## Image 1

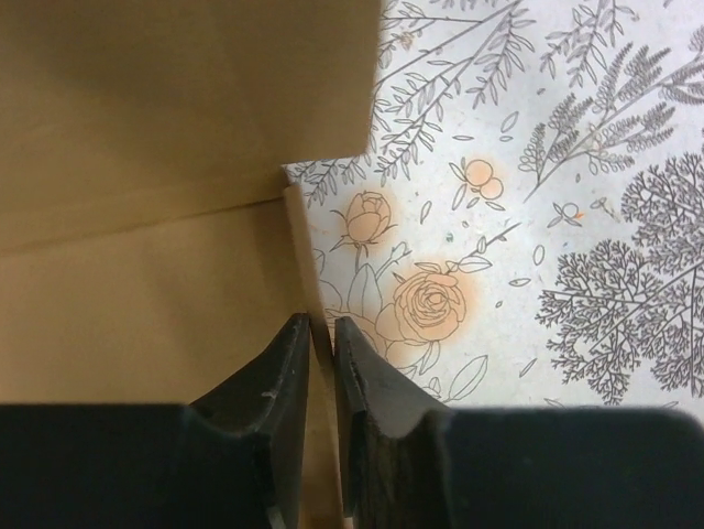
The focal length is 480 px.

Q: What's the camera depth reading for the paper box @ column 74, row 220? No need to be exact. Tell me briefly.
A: About 0.15 meters.
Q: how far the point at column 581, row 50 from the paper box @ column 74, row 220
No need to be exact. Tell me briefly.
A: Approximately 0.19 meters.
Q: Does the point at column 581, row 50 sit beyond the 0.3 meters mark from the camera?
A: nope
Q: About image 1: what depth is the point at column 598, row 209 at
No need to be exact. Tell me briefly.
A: Maybe 0.18 meters.
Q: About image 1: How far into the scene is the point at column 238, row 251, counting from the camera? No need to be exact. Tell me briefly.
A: Estimated at 0.16 meters.
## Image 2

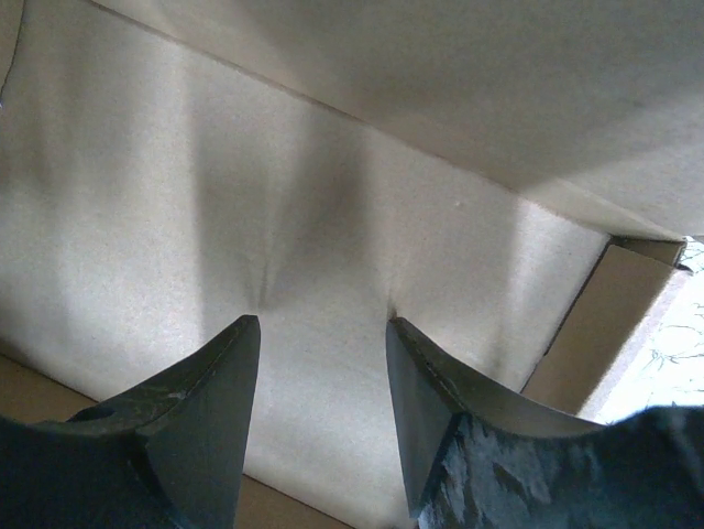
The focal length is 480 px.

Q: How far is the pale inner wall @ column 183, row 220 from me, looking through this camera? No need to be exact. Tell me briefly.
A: It's roughly 0.15 meters from the lens.
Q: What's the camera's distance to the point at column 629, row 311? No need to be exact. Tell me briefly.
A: The camera is 0.13 meters from the point at column 629, row 311.
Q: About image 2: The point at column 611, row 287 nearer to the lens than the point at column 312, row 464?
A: yep
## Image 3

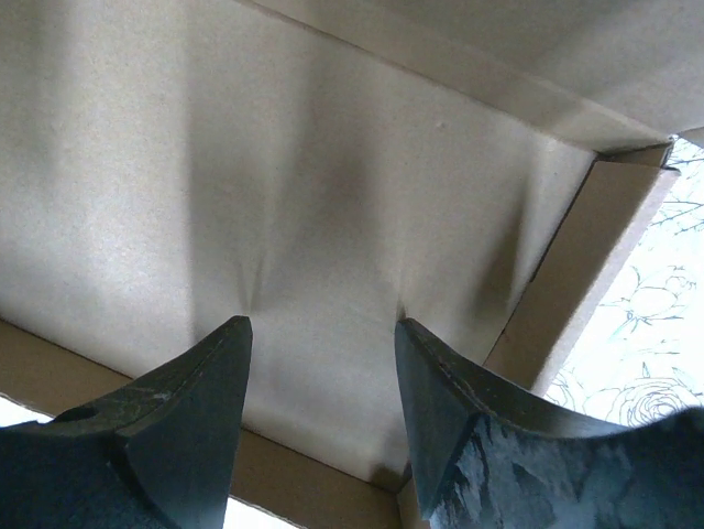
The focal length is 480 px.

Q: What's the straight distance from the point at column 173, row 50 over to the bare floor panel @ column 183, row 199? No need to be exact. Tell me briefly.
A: About 0.04 meters, straight-line.
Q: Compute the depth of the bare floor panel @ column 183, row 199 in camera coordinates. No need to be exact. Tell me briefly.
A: I'd estimate 0.15 meters.
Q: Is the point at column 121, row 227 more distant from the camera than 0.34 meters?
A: nope
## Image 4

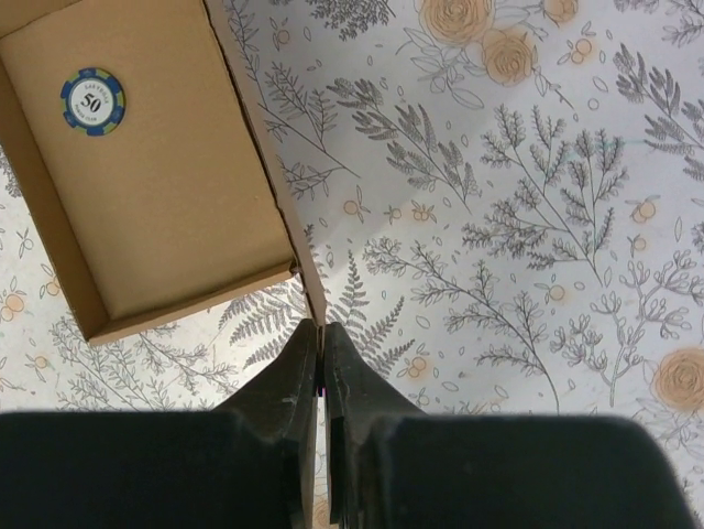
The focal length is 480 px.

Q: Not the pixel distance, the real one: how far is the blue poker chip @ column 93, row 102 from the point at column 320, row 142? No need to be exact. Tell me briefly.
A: Looks like 0.14 meters.
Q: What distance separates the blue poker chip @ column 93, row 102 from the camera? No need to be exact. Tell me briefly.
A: The blue poker chip @ column 93, row 102 sits about 0.28 meters away.
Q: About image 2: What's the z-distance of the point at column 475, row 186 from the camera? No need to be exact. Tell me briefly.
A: Depth: 0.14 meters.
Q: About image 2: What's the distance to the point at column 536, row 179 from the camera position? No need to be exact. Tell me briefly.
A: Close to 0.13 meters.
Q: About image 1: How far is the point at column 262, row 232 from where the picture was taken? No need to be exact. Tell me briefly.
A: Looks like 0.16 meters.
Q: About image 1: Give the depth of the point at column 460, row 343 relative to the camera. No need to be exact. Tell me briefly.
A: Roughly 0.18 meters from the viewpoint.
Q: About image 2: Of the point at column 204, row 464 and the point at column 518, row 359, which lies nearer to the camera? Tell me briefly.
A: Pretty sure it's the point at column 204, row 464.
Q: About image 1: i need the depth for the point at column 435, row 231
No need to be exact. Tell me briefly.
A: Around 0.18 meters.
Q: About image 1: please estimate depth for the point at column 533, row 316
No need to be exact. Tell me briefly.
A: It's about 0.18 meters away.
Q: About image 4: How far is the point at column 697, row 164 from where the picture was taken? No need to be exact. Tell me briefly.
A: The depth is 0.28 meters.
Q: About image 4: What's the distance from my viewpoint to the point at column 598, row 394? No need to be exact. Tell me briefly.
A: About 0.30 meters from the camera.
